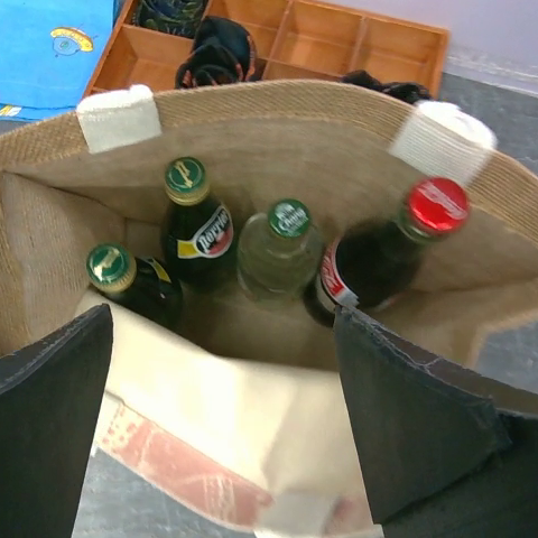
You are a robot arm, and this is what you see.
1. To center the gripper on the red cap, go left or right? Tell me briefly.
Going by the photo, right.
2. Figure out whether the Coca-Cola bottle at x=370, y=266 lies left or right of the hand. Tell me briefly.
Right, I think.
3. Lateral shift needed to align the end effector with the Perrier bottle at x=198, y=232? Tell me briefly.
For the Perrier bottle at x=198, y=232: 0.018 metres left.
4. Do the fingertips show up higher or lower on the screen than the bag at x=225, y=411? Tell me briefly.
In the image, the fingertips appear higher than the bag at x=225, y=411.
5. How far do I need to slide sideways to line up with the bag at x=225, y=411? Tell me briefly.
0.001 metres right, approximately.
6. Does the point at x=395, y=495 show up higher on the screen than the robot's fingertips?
No.
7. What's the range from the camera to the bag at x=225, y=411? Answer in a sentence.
Its depth is about 0.267 metres.
